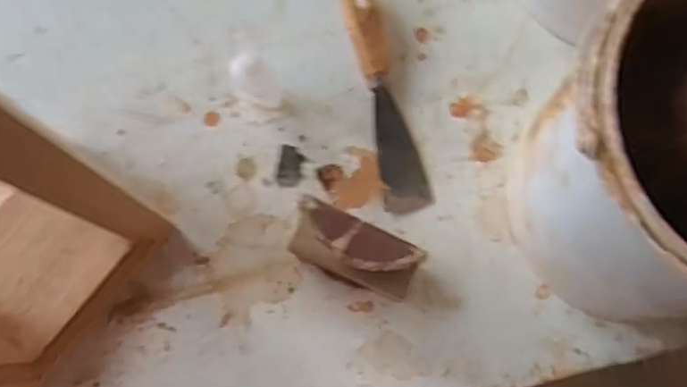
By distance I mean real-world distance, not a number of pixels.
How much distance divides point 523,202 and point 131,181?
0.897ft

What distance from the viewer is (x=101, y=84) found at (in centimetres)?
49.3

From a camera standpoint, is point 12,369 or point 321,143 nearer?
point 12,369

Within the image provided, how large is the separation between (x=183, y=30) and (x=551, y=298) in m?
0.326

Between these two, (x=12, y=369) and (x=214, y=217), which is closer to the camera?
(x=12, y=369)

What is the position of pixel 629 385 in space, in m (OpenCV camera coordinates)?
(0.562, 0.378, 1.306)

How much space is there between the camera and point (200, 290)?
464mm

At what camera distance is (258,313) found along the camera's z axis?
463mm

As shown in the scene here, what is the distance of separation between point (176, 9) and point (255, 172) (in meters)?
0.136

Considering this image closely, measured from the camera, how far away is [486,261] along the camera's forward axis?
0.470 meters

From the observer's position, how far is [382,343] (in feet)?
1.506

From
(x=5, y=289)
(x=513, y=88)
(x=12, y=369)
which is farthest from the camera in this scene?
(x=513, y=88)

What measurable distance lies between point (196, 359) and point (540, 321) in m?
0.236

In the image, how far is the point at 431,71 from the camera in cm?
50.2

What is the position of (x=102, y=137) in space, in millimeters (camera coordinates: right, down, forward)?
(-169, -39, 484)

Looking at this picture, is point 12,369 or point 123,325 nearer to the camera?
point 12,369

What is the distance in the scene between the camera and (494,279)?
1.530 feet

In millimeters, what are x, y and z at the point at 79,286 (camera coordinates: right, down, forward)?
(-171, 61, 442)

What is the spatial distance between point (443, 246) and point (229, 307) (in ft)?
0.506

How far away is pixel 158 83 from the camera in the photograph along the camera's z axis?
49.8cm

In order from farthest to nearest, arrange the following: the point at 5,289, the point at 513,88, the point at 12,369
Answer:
the point at 513,88, the point at 5,289, the point at 12,369

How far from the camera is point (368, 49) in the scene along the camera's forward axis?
48.5 centimetres

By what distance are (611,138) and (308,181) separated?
0.238 m
